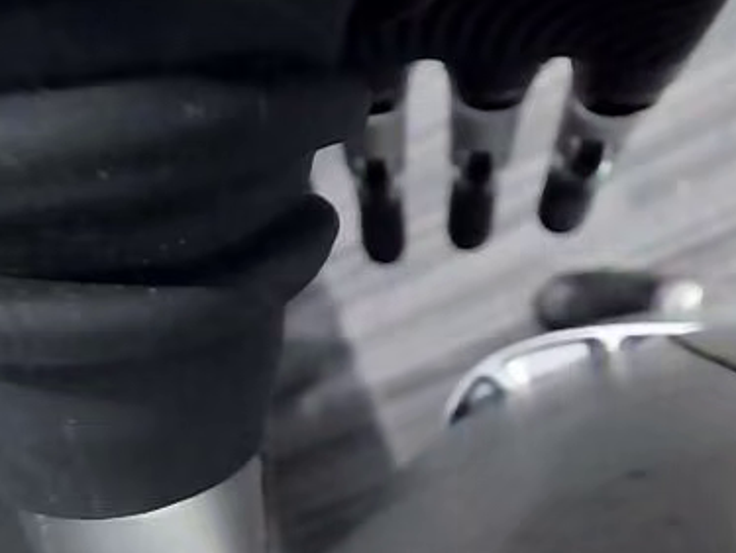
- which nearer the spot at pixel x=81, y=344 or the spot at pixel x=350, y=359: the spot at pixel x=81, y=344
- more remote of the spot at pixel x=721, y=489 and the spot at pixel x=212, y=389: the spot at pixel x=721, y=489
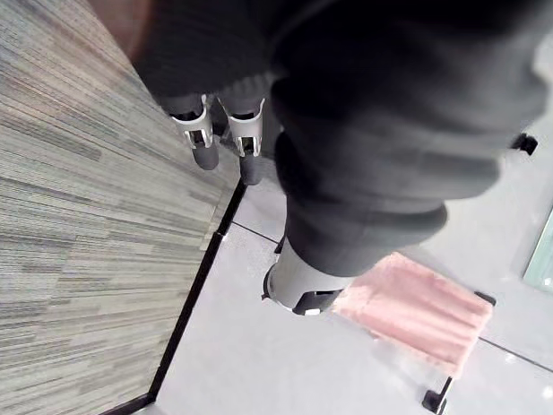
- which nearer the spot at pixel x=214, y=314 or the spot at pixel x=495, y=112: the spot at pixel x=495, y=112
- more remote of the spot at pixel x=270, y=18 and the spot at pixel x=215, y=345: the spot at pixel x=215, y=345
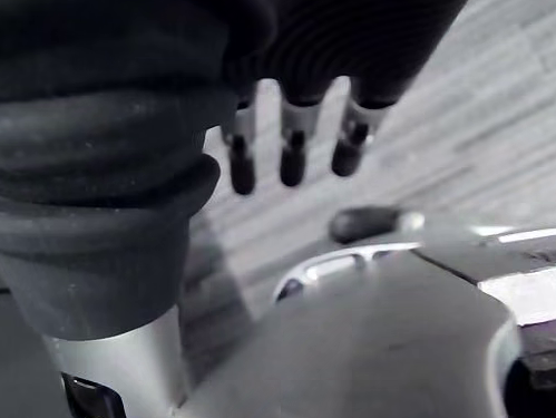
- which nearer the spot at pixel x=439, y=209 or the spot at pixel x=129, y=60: the spot at pixel x=129, y=60
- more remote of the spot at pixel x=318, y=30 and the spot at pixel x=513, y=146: the spot at pixel x=513, y=146
